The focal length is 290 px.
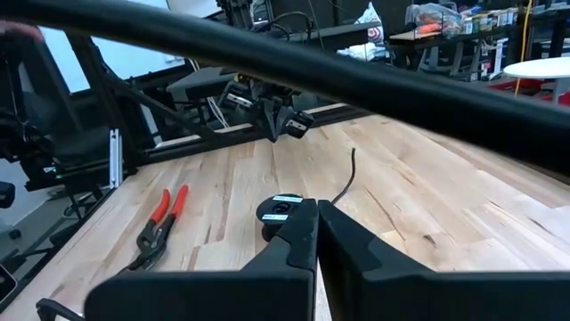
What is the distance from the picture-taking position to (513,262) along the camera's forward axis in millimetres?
278

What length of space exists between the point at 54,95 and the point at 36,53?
11.91 inches

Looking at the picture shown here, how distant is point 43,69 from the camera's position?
2.106m

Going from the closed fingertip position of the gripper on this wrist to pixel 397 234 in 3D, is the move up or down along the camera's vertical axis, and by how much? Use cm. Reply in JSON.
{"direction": "down", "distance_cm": 6.9}

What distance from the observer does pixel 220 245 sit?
38.9 centimetres

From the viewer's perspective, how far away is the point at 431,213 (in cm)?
36.5

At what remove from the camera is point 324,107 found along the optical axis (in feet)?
2.861

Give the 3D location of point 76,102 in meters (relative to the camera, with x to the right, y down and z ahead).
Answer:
(-1.751, -0.473, 2.317)

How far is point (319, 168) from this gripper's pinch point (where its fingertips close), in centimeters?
43.0

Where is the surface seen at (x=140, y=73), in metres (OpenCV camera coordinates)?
(-1.456, -0.845, 2.758)

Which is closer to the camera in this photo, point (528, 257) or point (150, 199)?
point (528, 257)

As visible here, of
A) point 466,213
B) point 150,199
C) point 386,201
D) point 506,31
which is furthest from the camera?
point 506,31

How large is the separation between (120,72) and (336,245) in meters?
3.117

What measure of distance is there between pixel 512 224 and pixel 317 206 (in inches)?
13.18

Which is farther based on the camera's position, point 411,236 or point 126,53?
point 126,53

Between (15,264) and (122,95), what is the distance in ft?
1.353

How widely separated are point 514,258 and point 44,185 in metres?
0.987

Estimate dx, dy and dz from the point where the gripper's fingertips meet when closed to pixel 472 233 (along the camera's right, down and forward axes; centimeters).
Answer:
(19.4, 6.3, 21.2)

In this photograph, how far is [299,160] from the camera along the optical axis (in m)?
0.587

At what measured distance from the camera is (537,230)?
30.8cm

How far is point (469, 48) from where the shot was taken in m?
2.842

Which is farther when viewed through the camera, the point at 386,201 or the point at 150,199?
the point at 150,199

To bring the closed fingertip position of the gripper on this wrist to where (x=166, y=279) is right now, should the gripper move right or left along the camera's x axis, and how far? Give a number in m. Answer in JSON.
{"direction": "left", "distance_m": 0.026}

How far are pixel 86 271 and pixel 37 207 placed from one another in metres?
2.971

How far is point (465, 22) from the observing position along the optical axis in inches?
79.70

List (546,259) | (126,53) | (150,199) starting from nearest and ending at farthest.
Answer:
(546,259)
(150,199)
(126,53)

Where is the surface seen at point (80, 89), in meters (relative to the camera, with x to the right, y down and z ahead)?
(-1.722, -0.584, 2.327)
